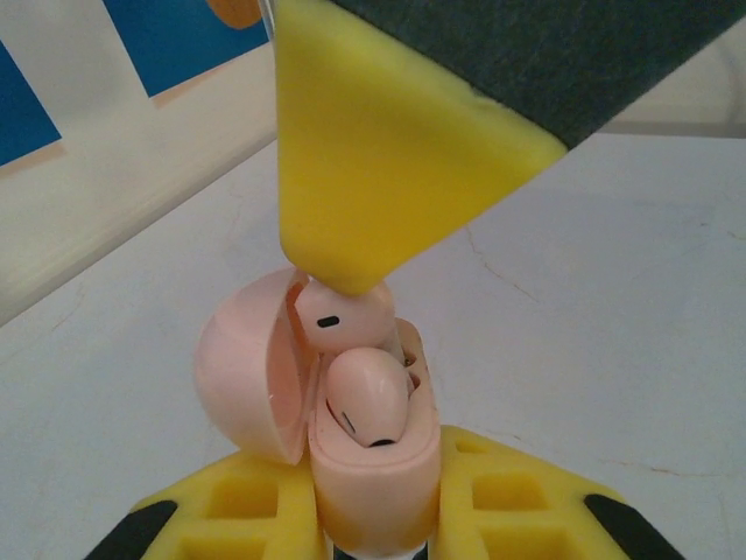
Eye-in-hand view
Right or left: which way would the pink oval plastic charging case at pixel (258, 370) need to move to be horizontally centred in the frame?
right
From this view, does the pink earbud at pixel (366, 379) appear narrower than 3 centimetres? (yes/no)
yes
From the pink oval plastic charging case at pixel (258, 370), in which camera directions and by how much does the pink earbud at pixel (366, 379) lie? Left/right, up/down, forward/back please.
right by 1.4 centimetres, down by 0.2 centimetres, forward by 0.5 centimetres
